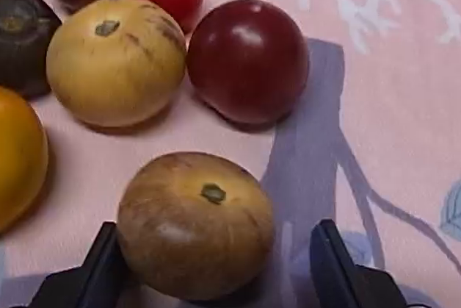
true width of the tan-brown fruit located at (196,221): 38 millimeters
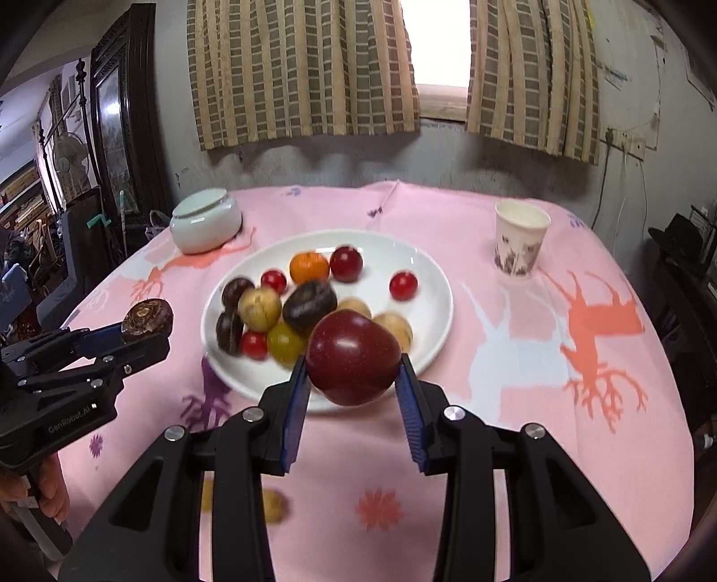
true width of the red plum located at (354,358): 38 millimeters
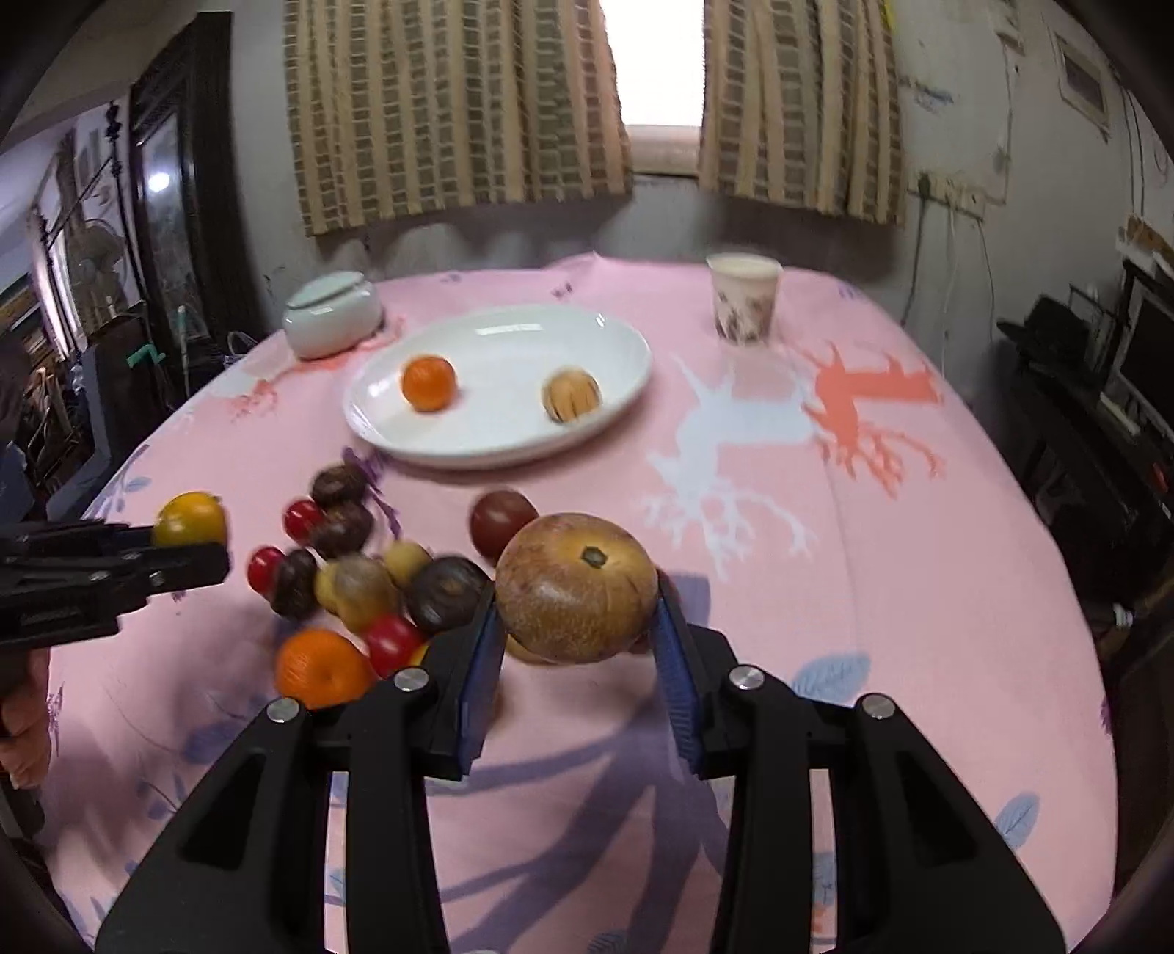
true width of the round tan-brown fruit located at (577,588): 39 millimeters
